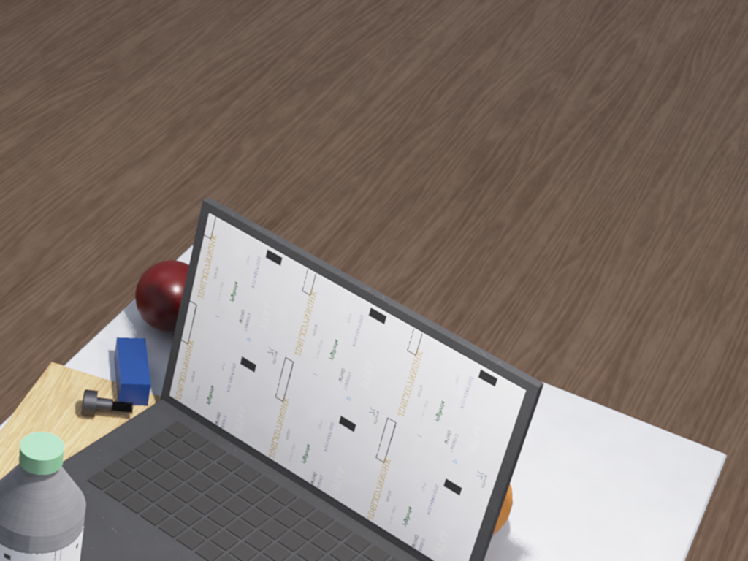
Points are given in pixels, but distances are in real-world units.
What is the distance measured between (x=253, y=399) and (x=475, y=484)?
0.700 ft

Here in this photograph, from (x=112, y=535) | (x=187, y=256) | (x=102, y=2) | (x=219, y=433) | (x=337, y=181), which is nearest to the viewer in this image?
(x=112, y=535)

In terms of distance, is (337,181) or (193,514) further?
(337,181)

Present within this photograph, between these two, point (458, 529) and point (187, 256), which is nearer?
point (458, 529)

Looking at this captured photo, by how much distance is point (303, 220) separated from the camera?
2963mm

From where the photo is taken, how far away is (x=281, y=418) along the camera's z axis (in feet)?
4.649

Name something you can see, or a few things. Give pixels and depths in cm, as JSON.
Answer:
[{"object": "bolt", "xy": [102, 404], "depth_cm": 146.4}, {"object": "ball", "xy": [161, 294], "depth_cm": 154.9}]

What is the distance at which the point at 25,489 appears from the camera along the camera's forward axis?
1.172 meters

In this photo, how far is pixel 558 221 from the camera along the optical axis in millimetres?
3118

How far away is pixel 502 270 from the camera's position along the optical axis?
116.03 inches

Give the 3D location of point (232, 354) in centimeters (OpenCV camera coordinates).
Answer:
(-11.7, 6.1, 142.7)

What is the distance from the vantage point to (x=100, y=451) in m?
1.419

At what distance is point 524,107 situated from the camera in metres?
3.472

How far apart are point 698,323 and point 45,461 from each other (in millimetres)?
1922

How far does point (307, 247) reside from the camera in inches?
114.04

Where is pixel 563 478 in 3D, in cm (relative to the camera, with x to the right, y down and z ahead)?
(16.7, 17.5, 151.9)

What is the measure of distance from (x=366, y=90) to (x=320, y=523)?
2092 millimetres

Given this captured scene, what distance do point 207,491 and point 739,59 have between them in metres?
2.717
